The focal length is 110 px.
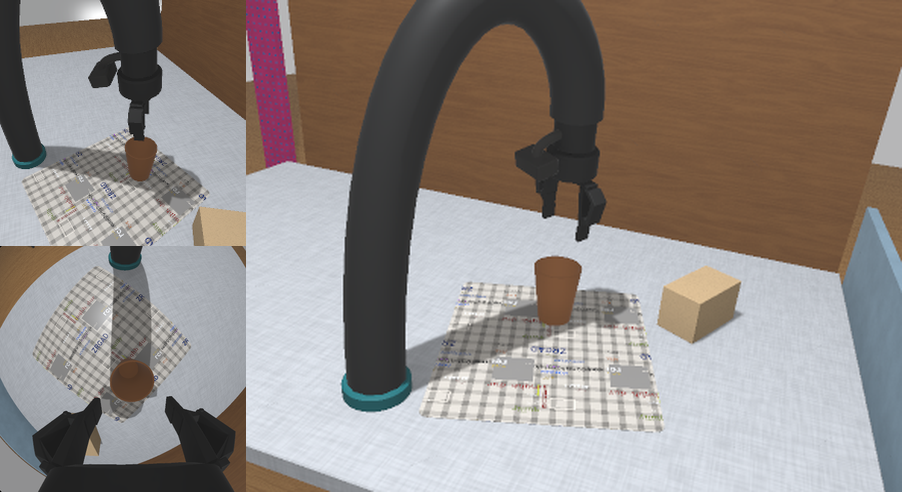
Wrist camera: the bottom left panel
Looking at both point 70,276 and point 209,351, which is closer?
point 70,276

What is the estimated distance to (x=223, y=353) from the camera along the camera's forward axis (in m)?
0.28

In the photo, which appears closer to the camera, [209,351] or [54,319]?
[54,319]

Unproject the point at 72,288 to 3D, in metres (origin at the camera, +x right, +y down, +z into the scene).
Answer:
(-0.141, -0.213, 0.227)

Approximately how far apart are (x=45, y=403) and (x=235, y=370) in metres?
0.74

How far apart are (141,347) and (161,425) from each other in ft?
0.90

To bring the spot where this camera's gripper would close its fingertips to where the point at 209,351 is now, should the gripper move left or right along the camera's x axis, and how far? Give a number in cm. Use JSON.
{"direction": "right", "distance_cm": 26.5}

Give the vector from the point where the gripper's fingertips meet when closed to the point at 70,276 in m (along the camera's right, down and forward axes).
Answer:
(-0.167, -0.300, 0.094)

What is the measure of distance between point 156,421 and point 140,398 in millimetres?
197

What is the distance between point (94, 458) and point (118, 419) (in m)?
0.29

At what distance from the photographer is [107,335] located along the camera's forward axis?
0.26 m

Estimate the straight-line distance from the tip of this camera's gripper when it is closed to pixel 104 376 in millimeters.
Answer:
179

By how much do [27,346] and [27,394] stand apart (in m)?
0.17

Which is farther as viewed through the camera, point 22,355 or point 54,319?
point 22,355

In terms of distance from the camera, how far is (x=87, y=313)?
0.811ft

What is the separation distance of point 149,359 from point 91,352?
147 mm

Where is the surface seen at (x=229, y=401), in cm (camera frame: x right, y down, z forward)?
(50.0, 15.5, 33.9)

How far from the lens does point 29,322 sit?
24.2 centimetres

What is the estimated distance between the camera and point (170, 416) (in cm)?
9.7

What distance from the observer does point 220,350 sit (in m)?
0.28

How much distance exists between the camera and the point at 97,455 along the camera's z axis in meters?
0.27

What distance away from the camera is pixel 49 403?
12.14 inches

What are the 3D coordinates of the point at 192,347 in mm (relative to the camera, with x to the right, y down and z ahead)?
(199, -64, 275)

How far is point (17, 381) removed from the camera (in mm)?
287
